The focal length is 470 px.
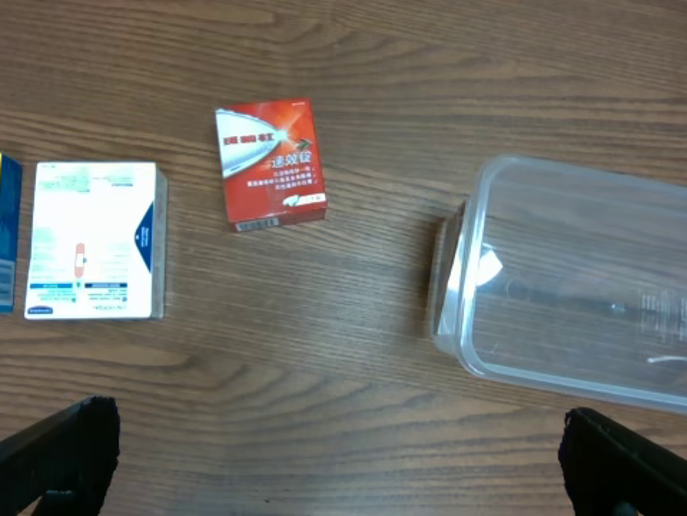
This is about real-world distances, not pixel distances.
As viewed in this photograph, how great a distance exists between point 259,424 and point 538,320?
0.747 feet

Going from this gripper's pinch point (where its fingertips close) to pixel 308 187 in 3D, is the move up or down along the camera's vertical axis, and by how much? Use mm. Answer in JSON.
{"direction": "up", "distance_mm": 85}

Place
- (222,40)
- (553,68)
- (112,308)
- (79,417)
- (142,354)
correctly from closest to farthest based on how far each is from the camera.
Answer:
(79,417)
(112,308)
(142,354)
(222,40)
(553,68)

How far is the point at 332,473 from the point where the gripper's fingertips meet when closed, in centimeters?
26.8

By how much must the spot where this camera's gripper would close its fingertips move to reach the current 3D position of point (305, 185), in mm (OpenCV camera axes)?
(-25, -86, 238)

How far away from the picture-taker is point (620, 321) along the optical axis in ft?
1.221

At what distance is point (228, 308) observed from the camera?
1.128 feet

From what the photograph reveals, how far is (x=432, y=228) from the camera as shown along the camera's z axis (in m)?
0.369

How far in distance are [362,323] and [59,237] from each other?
0.715 ft

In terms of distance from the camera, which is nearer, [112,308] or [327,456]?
[112,308]

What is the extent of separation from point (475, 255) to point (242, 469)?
220 mm

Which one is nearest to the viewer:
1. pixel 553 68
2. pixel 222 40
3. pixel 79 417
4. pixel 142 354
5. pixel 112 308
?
pixel 79 417

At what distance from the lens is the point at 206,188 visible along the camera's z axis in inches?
14.01

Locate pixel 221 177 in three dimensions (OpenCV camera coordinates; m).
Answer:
(-0.094, -0.062, 0.358)

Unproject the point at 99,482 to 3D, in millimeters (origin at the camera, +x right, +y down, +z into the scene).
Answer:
(-47, 43, 88)

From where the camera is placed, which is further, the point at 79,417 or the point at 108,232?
the point at 108,232

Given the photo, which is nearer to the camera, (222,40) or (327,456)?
(327,456)

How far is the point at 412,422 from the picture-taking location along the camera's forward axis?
0.345 meters

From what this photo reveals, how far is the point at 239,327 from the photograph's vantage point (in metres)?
0.343

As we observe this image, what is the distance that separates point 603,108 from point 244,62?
12.09 inches

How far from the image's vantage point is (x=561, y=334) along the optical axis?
366 mm

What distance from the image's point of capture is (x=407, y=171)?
374 mm

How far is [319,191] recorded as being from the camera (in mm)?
333

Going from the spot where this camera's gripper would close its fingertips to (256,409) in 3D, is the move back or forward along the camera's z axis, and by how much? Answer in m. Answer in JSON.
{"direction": "forward", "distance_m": 0.240}

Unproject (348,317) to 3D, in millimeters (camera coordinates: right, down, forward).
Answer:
(4, 45, 352)

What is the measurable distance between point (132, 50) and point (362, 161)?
0.669 ft

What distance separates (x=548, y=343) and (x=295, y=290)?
0.202m
